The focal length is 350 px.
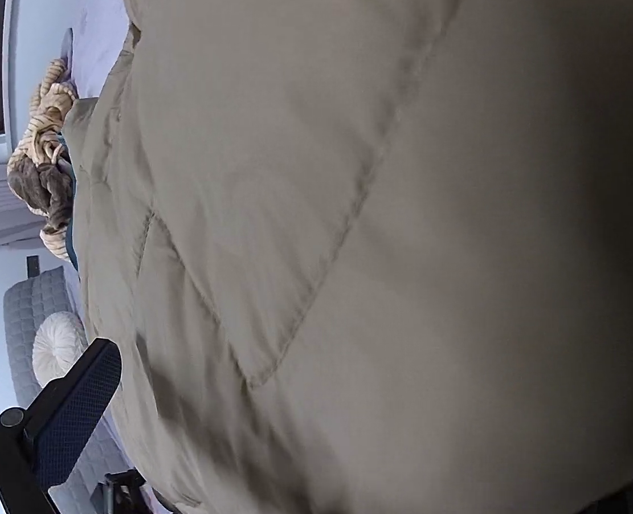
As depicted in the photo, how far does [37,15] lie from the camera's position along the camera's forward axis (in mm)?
938

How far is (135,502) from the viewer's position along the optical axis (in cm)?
27.9

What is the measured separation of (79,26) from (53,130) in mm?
322

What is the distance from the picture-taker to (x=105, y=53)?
42.4 cm

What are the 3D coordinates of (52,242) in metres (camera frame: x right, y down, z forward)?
(-0.625, -0.029, 0.667)

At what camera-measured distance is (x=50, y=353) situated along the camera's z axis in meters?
1.128

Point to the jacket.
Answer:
(391, 195)

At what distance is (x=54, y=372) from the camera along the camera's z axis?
1.102m

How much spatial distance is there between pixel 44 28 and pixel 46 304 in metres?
1.405

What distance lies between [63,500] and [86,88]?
1511mm

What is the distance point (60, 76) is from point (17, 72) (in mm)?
760

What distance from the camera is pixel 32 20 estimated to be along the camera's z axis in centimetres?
94.2

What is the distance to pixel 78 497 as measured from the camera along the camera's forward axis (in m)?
0.922

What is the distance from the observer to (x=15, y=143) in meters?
1.351

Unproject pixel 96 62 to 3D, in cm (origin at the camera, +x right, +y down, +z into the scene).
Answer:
(-39.8, -36.4, 48.3)
